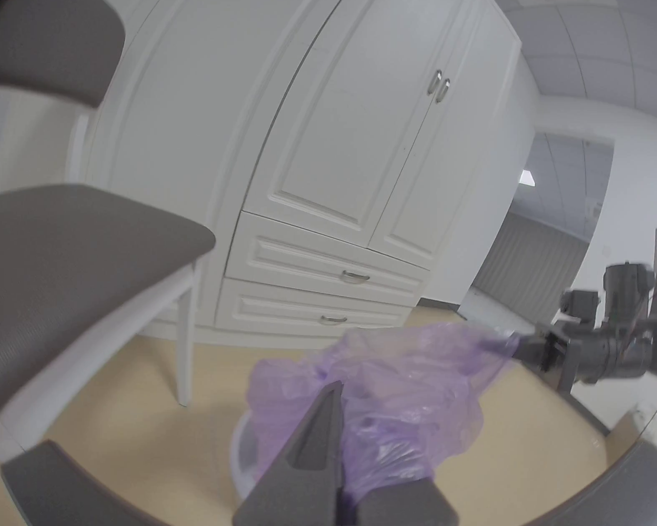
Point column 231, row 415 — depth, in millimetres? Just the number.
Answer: 438
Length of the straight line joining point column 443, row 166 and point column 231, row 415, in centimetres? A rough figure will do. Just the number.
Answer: 100
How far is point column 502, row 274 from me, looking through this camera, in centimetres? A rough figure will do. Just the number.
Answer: 471
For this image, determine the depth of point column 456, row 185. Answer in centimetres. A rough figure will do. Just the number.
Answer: 74
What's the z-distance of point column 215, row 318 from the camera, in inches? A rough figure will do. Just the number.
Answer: 23
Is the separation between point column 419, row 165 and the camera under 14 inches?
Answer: No.
